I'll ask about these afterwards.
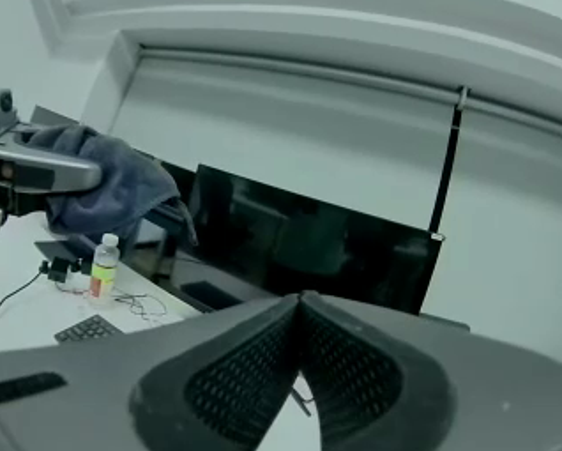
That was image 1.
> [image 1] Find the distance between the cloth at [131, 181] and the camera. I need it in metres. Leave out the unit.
0.232
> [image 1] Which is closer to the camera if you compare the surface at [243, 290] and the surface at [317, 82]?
surface at [243, 290]
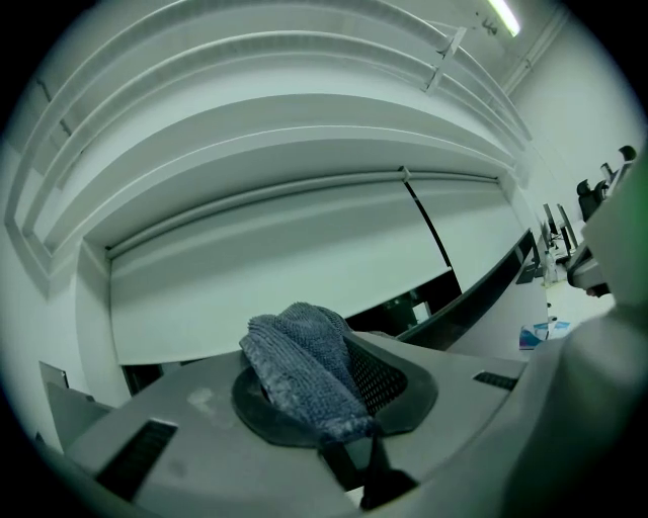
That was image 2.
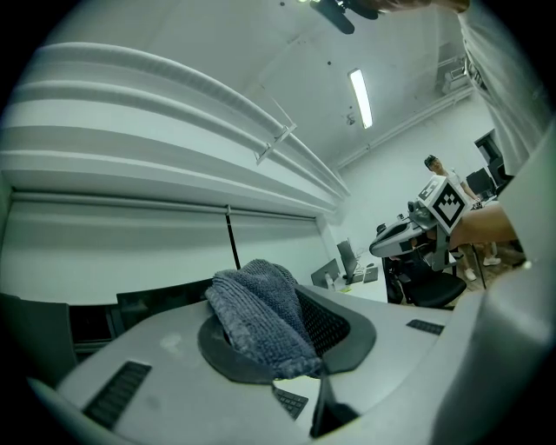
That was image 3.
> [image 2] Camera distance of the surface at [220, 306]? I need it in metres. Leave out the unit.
0.458
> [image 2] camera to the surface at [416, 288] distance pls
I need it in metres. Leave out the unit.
0.583
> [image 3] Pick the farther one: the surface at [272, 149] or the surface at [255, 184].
surface at [255, 184]
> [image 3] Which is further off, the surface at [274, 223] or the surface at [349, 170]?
surface at [349, 170]
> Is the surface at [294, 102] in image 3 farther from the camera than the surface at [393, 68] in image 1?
Yes
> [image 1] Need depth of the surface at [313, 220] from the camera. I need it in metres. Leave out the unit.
0.591
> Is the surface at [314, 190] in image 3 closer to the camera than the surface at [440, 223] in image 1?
No
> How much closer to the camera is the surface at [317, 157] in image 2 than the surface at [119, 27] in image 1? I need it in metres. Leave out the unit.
0.589
